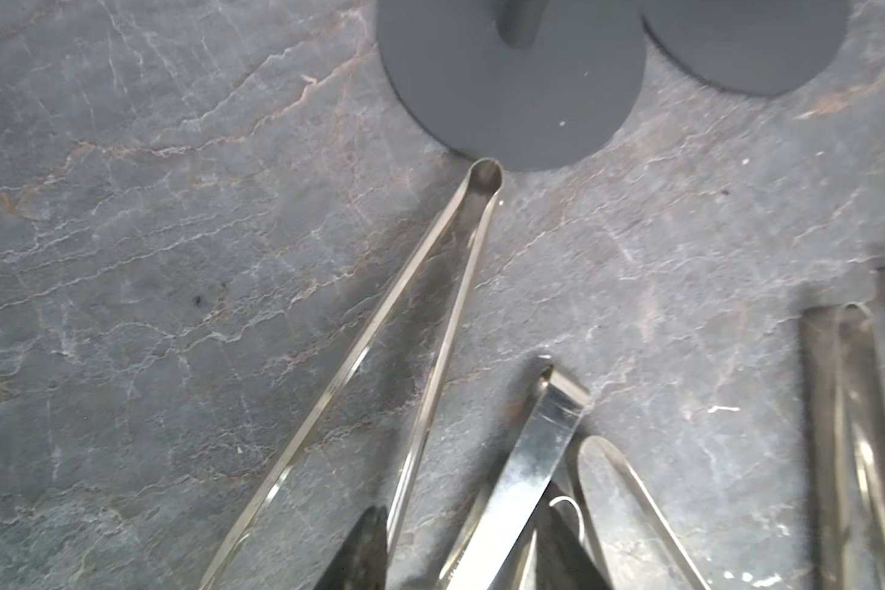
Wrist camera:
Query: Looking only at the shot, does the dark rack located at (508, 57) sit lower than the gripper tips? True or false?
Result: false
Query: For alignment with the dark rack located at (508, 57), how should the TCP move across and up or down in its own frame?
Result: right 1.0 inches / up 3.7 inches
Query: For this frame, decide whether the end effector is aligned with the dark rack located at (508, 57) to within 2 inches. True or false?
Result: false
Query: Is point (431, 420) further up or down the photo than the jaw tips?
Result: up
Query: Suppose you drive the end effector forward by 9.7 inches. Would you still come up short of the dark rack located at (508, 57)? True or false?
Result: false
